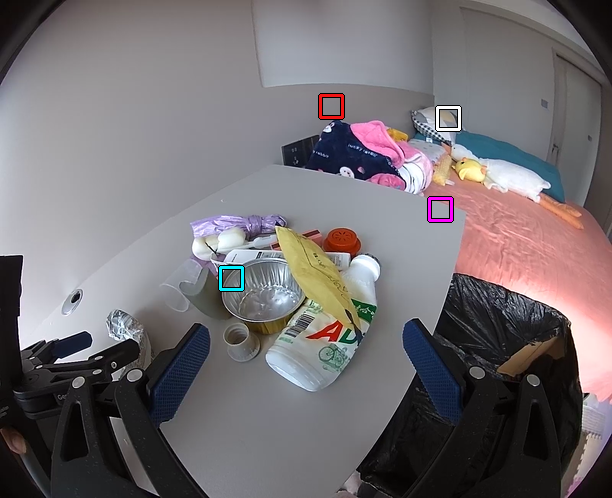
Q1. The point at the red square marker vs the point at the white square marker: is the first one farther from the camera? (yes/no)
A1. No.

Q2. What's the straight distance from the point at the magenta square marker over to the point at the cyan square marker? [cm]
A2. 35.7 cm.

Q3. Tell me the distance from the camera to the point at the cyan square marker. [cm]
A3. 22.9 cm.

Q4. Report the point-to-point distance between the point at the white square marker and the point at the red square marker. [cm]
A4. 140.3 cm.

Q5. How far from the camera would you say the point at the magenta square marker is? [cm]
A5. 36.3 cm.

